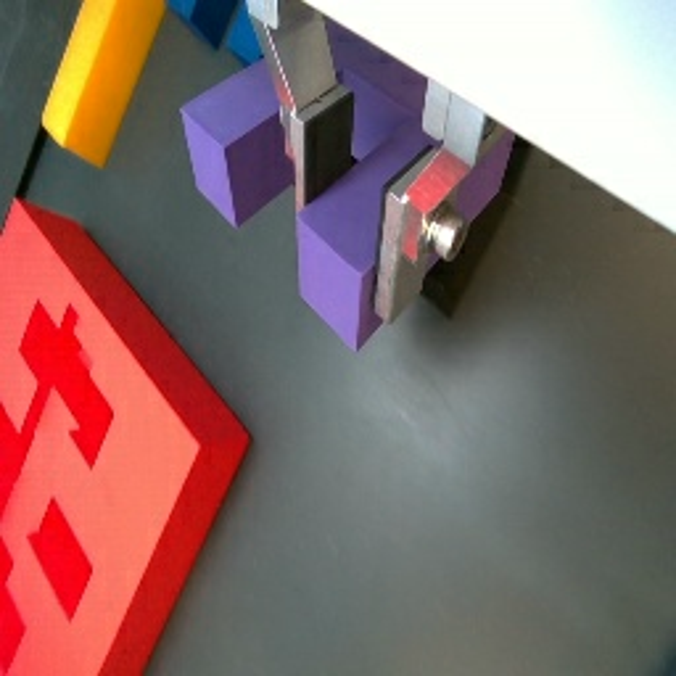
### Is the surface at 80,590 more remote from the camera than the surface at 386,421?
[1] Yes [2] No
1

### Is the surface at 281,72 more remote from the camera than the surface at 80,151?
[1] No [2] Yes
1

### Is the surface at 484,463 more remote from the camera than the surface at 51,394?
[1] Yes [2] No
2

